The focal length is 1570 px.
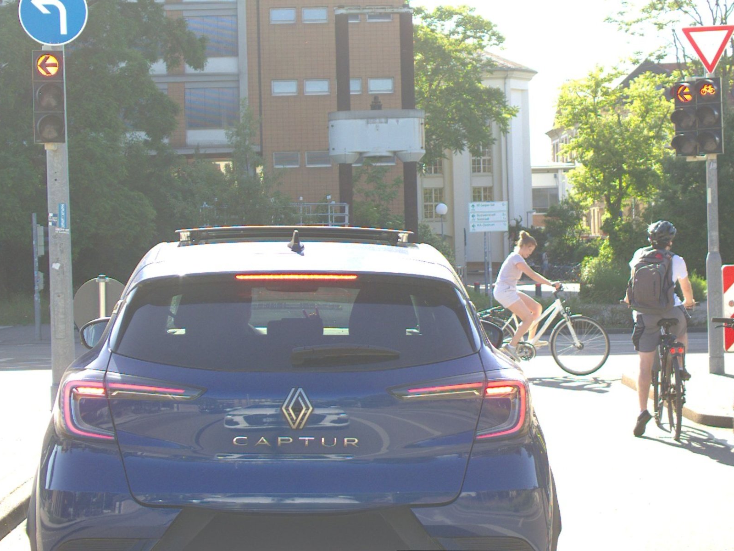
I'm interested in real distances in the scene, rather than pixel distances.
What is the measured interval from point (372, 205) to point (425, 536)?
5903cm

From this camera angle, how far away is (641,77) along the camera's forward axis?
69002mm

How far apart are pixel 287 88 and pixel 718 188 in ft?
143

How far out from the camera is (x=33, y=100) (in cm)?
5311

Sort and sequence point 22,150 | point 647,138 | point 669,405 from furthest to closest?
point 647,138
point 22,150
point 669,405

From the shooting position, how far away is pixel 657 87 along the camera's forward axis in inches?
2868

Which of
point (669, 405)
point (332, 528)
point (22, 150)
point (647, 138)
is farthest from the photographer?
point (647, 138)

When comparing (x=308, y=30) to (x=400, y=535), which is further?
(x=308, y=30)

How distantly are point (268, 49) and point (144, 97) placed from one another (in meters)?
25.4

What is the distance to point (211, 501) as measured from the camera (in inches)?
191

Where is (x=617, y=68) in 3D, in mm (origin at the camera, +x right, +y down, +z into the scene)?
(11431, -9403, 71956)

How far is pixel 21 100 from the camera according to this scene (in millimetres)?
51434

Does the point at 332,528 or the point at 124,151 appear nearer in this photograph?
the point at 332,528

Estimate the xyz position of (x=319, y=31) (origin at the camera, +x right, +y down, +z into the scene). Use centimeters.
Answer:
(-238, -1222, 7944)

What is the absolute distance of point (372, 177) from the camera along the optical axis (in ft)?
221

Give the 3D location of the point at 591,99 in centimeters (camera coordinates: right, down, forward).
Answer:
(1125, -876, 7881)

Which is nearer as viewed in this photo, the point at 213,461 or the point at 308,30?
the point at 213,461

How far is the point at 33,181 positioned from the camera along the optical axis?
168 ft

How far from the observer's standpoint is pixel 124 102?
2115 inches

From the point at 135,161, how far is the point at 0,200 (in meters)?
4.96

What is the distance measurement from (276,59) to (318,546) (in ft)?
248

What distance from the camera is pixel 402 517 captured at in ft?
15.9

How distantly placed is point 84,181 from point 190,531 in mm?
48497
